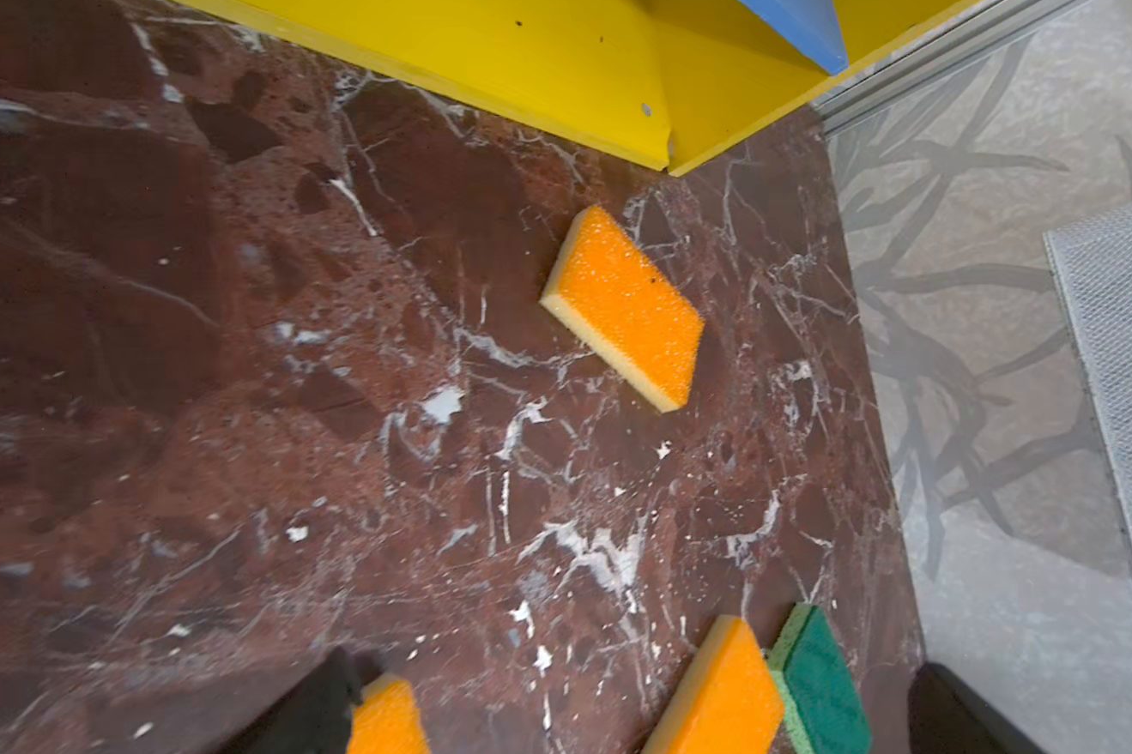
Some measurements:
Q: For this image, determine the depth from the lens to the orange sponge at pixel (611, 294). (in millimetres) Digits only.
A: 343
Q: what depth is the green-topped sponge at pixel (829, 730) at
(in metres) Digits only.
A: 0.413
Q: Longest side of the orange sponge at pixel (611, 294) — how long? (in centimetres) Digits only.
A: 11.6
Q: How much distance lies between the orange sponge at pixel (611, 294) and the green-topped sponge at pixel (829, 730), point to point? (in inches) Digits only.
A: 13.0
